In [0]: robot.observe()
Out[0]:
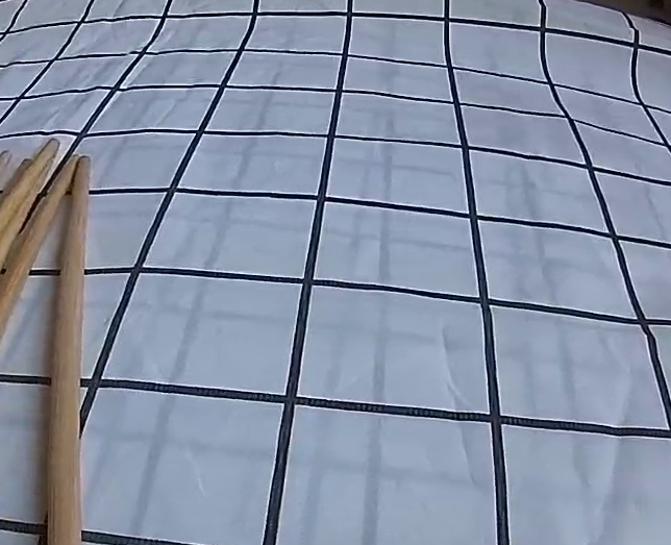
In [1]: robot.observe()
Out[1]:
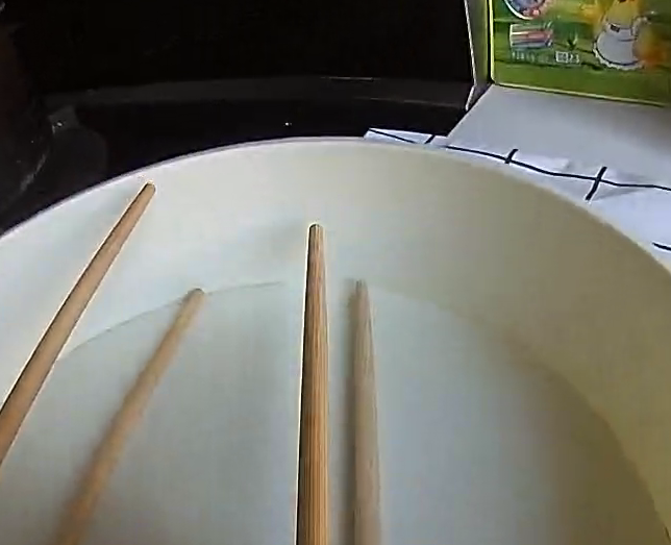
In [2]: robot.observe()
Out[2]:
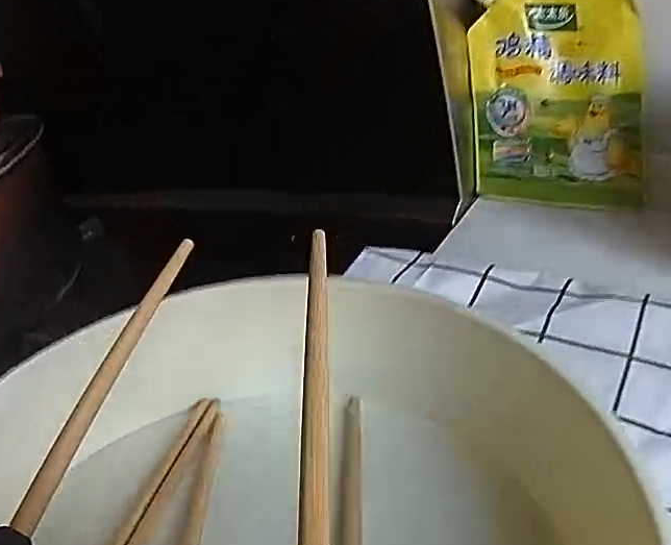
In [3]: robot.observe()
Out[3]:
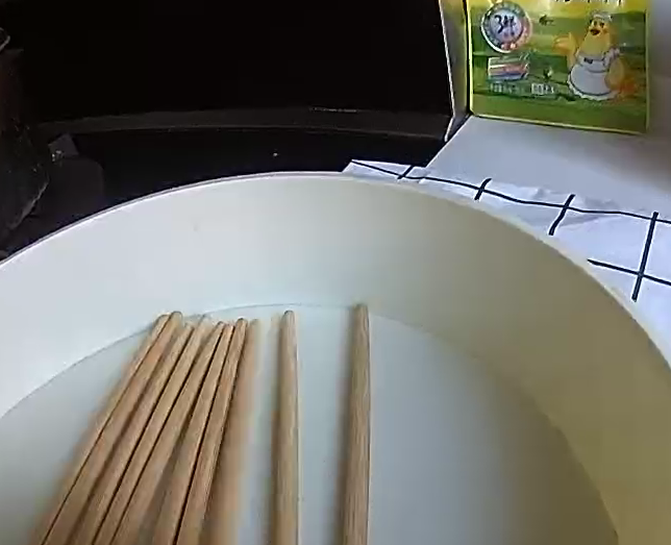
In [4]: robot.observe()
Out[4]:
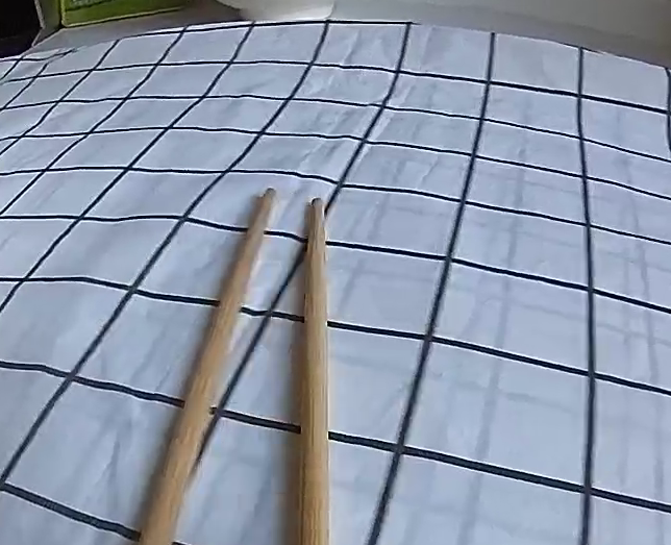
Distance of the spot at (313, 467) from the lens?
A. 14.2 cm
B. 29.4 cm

A

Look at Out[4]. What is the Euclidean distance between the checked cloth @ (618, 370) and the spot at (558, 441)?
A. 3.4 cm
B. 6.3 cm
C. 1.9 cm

A

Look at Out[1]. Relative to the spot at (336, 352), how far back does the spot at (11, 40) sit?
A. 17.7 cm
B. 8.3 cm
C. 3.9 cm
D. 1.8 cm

B

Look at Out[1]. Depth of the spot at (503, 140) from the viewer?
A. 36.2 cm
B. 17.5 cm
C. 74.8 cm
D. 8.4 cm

A

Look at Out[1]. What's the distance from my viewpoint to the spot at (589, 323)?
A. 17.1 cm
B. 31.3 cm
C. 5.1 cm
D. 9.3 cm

A

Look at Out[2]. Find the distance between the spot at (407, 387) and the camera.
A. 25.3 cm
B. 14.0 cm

A

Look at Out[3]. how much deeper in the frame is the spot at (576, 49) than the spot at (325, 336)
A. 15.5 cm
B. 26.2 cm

A

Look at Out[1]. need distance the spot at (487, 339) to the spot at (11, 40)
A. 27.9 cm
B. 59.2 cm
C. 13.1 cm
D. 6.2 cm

A

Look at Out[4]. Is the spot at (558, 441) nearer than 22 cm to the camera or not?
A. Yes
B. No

A

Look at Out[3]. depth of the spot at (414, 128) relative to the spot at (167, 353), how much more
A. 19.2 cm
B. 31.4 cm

A

